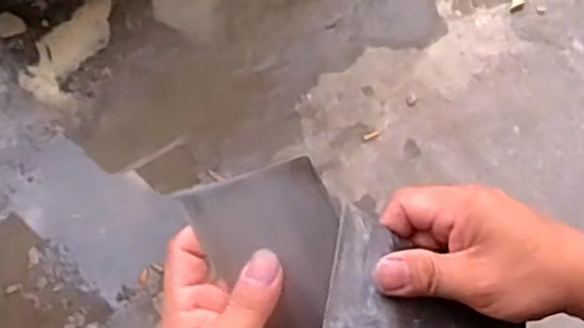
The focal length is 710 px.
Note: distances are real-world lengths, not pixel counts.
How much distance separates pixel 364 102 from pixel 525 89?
1.313 ft

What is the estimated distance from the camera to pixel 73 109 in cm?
186.2

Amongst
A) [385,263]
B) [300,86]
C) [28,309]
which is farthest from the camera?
[300,86]

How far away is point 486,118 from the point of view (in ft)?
5.625

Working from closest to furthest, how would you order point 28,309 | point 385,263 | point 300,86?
point 385,263
point 28,309
point 300,86

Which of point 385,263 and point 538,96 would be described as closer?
point 385,263

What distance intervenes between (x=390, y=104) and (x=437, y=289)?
4.736 feet

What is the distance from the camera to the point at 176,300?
0.378m

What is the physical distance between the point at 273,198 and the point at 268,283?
4.5cm

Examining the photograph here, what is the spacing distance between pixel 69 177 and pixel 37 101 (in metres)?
0.241

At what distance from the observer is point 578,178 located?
1562mm

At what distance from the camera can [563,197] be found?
1.553 m

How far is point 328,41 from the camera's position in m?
1.862

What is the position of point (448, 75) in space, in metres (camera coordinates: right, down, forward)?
(0.396, -0.224, 1.792)

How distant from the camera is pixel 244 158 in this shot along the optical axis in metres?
1.742

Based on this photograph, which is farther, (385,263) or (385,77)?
(385,77)

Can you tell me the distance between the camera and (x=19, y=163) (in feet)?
5.861

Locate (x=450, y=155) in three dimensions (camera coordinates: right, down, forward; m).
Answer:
(0.378, -0.020, 1.680)

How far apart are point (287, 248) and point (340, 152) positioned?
1372mm

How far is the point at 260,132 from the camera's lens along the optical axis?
1.762m

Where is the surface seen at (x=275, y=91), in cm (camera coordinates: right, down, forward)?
(-4.1, -18.4, 183.2)

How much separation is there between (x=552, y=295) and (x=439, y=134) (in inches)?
54.95

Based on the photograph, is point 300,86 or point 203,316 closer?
point 203,316
